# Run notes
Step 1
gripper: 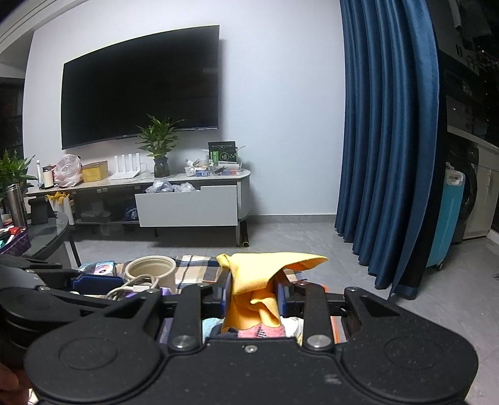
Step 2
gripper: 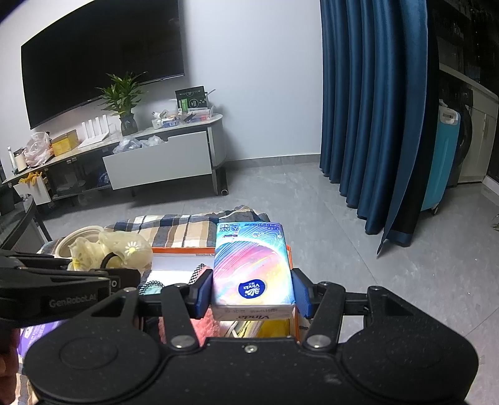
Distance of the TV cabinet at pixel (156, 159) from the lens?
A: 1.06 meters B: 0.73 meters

A: 1.06 meters

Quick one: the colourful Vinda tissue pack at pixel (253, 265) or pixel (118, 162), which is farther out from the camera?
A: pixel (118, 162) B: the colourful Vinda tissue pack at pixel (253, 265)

A: pixel (118, 162)

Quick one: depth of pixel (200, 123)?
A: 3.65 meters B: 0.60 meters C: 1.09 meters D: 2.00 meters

C: 1.09 meters

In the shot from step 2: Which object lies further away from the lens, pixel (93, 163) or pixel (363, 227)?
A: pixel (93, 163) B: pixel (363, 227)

A: pixel (93, 163)

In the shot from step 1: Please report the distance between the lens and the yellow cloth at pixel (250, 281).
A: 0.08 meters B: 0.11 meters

B: 0.11 meters

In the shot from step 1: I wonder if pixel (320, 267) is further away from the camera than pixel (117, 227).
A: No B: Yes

A: No

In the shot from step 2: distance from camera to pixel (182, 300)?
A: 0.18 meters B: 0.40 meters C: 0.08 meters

C: 0.08 meters

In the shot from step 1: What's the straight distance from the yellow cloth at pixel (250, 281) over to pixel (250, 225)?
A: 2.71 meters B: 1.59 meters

B: 1.59 meters

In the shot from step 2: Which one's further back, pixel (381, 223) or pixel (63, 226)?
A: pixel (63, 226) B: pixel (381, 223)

A: pixel (63, 226)

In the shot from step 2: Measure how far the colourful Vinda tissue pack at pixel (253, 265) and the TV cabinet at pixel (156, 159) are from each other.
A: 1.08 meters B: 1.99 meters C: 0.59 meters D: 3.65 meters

A: 1.08 meters

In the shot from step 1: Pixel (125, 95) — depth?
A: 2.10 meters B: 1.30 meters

B: 1.30 meters

